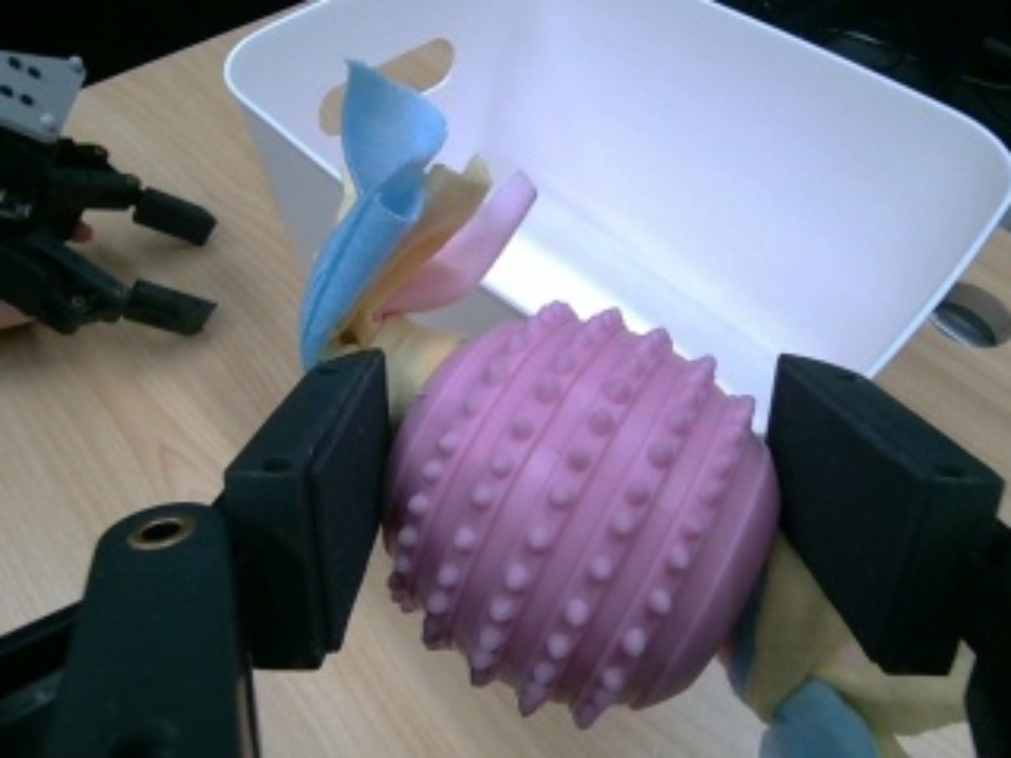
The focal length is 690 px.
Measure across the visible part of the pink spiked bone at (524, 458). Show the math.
Real size ≈ 6.8 cm
Opposite edges: (358, 295), (716, 647)
Apparent size = sqrt((716 - 358)^2 + (647 - 295)^2) = 502 px
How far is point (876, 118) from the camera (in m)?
0.27
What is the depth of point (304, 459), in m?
0.07
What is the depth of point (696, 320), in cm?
36.6
